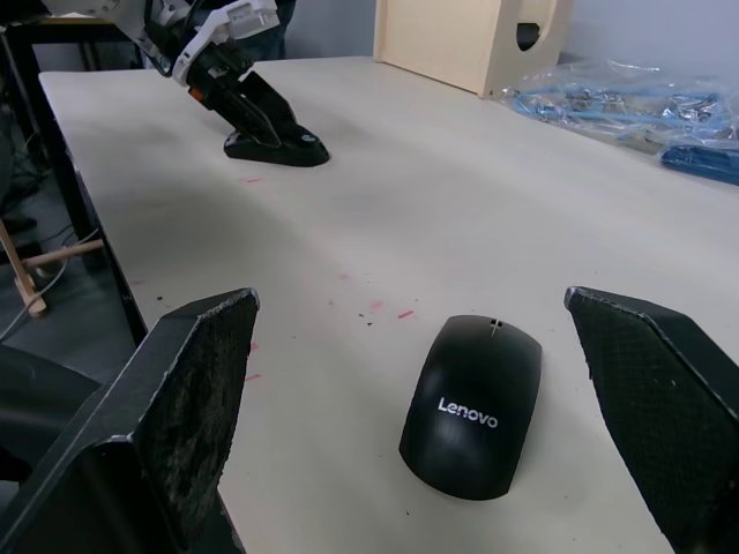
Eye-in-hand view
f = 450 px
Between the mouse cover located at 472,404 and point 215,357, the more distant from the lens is the mouse cover located at 472,404.
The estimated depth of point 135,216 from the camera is 350 mm.
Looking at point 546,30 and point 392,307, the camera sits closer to point 392,307.
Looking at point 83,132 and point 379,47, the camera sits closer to point 83,132.
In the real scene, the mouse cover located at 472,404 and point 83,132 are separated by 512 mm, point to point.
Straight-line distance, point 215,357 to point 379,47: 985 mm.
